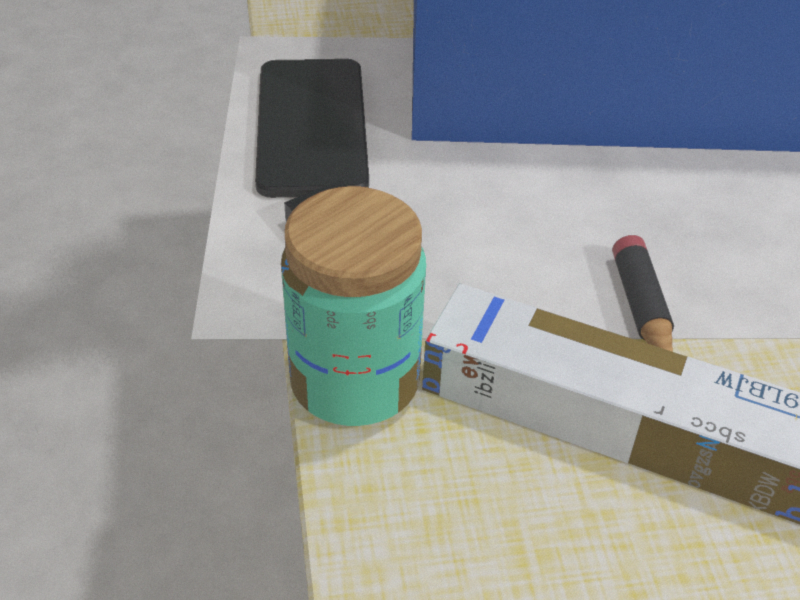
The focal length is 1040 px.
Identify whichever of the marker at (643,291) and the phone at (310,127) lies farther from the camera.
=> The phone
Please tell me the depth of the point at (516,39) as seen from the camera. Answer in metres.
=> Approx. 0.613 m
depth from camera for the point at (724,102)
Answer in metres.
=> Approx. 0.642 m
